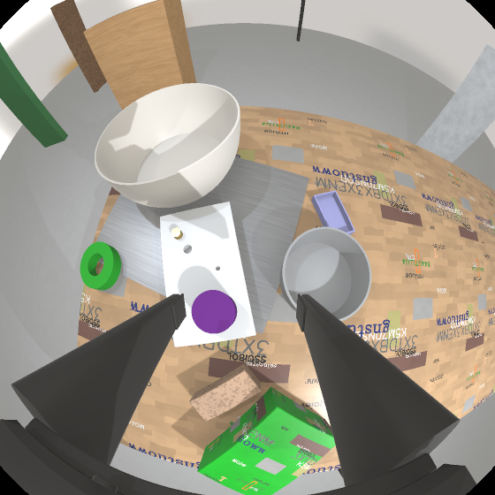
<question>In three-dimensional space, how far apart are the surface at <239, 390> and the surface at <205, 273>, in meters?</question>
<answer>0.131 meters</answer>
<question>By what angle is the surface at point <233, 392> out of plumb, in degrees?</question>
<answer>90°</answer>
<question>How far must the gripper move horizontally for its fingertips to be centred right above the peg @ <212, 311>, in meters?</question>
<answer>0.026 meters</answer>
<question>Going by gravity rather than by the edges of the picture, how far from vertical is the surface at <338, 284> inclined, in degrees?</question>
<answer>90°</answer>
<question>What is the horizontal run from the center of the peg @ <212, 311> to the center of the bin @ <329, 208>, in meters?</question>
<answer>0.191 meters</answer>
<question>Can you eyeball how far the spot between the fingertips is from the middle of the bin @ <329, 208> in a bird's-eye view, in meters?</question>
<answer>0.168 meters</answer>
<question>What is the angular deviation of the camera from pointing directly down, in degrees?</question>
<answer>17°</answer>
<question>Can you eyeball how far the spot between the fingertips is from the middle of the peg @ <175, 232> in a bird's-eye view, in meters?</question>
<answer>0.108 meters</answer>
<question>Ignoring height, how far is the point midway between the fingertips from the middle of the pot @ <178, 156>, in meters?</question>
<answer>0.229 meters</answer>
